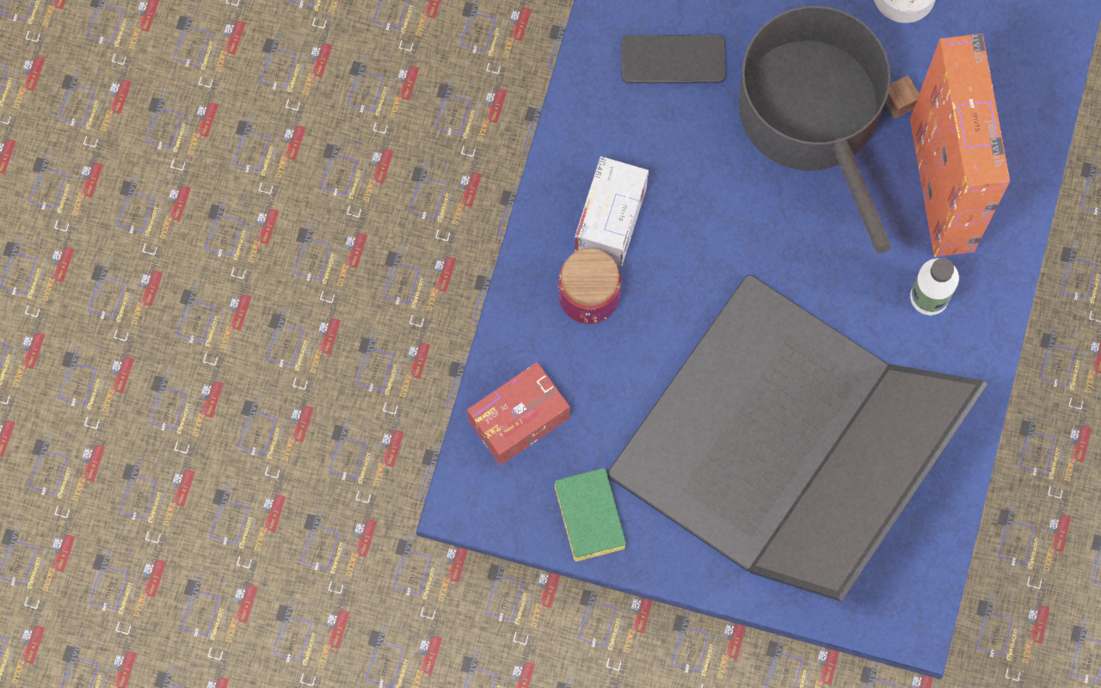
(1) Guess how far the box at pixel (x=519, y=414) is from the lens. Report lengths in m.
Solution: 3.53
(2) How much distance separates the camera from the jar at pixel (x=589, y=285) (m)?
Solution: 3.55
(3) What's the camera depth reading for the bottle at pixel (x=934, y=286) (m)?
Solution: 3.54
